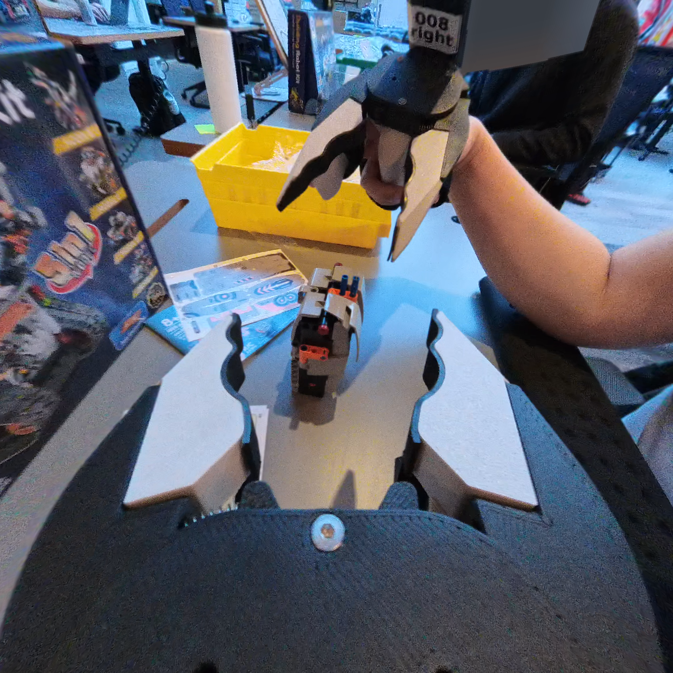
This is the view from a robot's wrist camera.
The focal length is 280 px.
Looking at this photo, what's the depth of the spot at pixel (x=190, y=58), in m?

approx. 3.301 meters

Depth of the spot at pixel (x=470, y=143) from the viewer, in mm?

approx. 264 millimeters

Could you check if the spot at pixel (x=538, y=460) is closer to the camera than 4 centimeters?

no

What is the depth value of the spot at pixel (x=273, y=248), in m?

approx. 0.444 meters

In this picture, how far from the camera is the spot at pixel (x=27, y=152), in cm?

approx. 17.6 centimeters

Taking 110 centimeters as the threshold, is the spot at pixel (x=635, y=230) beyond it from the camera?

yes

